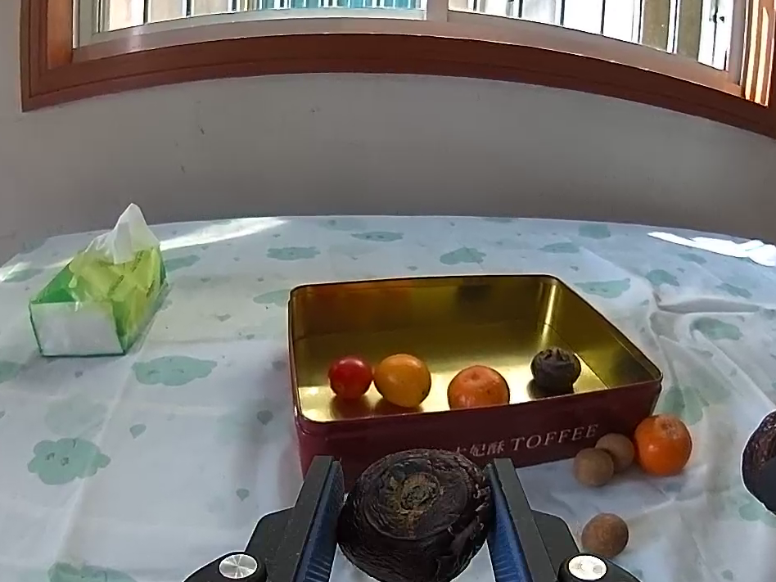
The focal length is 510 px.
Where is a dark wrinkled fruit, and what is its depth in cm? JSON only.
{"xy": [414, 519], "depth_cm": 10.2}
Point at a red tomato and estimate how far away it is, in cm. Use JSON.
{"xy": [350, 374], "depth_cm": 33.8}
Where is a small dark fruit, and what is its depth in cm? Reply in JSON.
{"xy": [555, 371], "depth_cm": 36.2}
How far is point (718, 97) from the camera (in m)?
0.779
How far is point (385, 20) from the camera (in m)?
0.757
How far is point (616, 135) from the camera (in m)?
0.816
